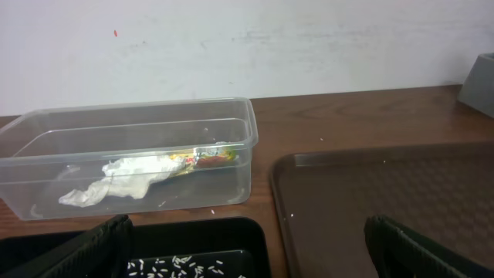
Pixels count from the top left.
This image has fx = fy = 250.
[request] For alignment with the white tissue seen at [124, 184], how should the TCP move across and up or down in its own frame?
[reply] Left: 0.140 meters / down: 0.098 meters
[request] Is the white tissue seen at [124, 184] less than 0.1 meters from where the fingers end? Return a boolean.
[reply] False
